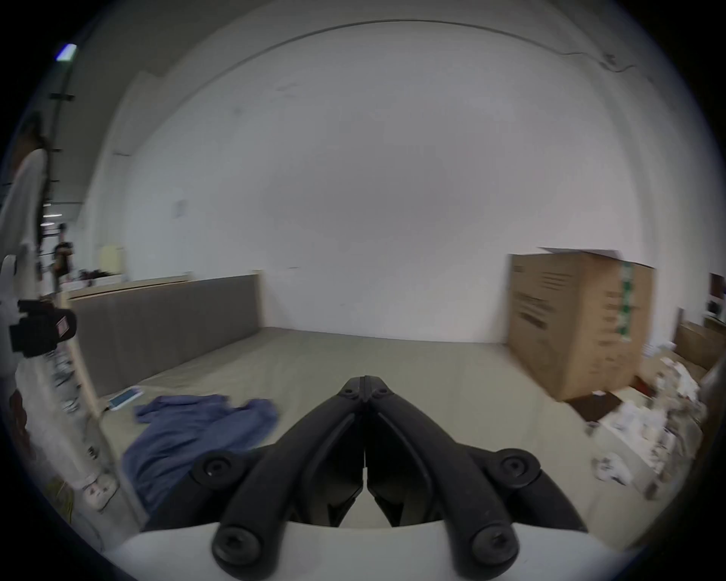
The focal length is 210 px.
Question: How far is point 495,365 from me, looking through this camera?
Answer: It's 784 mm away.

Question: how far is it point 406,183 to point 191,166
Answer: Close to 2035 mm.

Question: what is distance of point 366,323 to the camera
Answer: The depth is 1225 mm.

